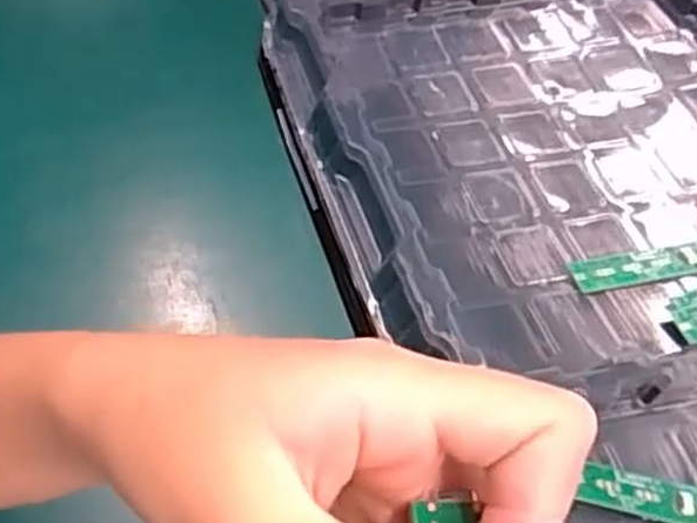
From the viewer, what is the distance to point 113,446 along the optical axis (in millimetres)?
178

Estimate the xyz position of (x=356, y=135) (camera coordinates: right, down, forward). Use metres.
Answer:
(0.002, -0.068, 0.423)

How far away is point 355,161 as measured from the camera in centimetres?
41.9

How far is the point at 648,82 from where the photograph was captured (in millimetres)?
524

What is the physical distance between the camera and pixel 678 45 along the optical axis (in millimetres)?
543

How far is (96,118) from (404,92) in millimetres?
191

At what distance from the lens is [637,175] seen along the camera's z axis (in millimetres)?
481

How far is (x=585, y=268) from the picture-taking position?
0.43 meters

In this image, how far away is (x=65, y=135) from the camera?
45.8 centimetres

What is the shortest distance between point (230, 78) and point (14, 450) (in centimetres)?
32.3

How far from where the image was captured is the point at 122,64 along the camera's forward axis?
1.614 ft

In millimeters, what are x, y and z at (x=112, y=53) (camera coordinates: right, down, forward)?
(-159, -141, 496)

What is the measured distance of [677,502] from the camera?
37.4 cm

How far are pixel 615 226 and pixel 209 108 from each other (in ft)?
0.77

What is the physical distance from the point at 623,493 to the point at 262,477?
24.9cm

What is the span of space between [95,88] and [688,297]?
0.35 m

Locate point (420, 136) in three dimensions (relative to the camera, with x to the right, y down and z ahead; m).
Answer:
(0.037, -0.073, 0.466)

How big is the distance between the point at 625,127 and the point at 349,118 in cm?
16.7
